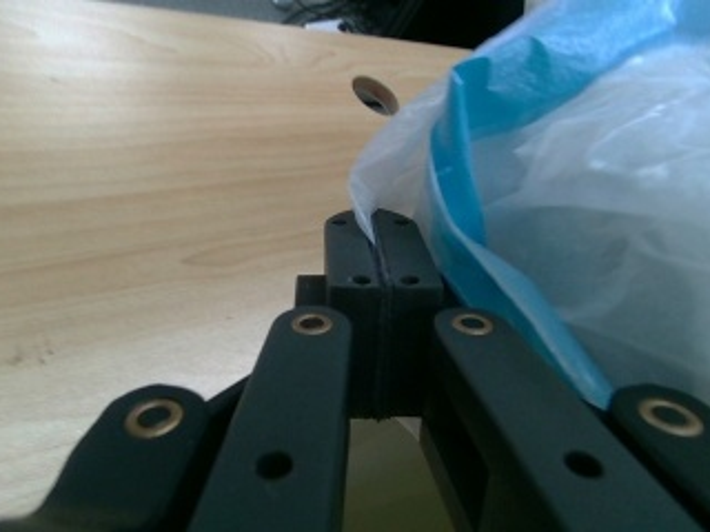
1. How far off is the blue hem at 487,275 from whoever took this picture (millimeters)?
101 mm
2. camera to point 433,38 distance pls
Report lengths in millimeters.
1577 mm
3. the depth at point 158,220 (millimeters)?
253 mm
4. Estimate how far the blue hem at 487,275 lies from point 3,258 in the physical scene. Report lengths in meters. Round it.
0.21 m
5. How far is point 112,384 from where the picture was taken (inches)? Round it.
8 in
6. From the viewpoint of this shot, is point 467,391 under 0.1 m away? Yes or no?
Yes
